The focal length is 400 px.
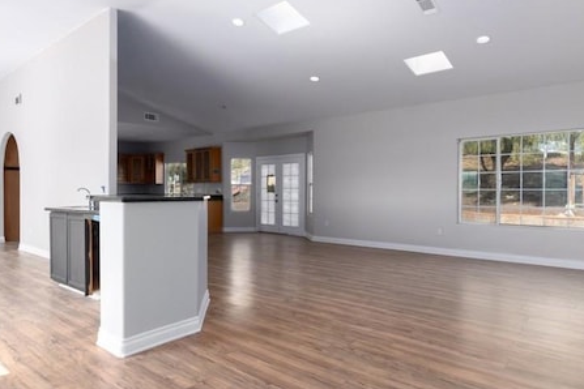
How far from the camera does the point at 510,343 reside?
3.13 metres

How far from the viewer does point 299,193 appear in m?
10.0

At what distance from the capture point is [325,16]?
499 centimetres

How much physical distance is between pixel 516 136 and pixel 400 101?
1.93 meters

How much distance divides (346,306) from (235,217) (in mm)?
7148

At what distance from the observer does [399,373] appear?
8.31 feet

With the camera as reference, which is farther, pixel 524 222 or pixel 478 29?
pixel 524 222

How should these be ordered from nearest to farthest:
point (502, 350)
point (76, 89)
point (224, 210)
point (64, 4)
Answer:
point (502, 350), point (64, 4), point (76, 89), point (224, 210)

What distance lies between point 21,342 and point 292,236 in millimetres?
7296

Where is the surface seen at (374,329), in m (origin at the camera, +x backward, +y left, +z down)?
(-3.32, -0.65, 1.08)

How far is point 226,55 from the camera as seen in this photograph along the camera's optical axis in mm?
6215

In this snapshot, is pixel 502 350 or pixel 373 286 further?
pixel 373 286

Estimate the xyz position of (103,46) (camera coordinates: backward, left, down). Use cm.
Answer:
(-484, 237, -186)

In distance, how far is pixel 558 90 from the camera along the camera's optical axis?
634 centimetres

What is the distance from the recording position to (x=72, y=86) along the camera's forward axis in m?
5.43

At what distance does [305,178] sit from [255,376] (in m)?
7.70

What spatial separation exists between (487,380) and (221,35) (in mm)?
5069

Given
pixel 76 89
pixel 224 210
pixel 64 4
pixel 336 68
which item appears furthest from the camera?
pixel 224 210

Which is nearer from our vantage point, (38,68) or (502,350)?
(502,350)

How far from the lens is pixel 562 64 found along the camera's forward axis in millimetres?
5719

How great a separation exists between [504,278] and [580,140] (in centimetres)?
259

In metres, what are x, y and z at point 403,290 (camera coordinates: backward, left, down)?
(-4.69, -1.23, 1.08)

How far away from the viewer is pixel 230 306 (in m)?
3.84
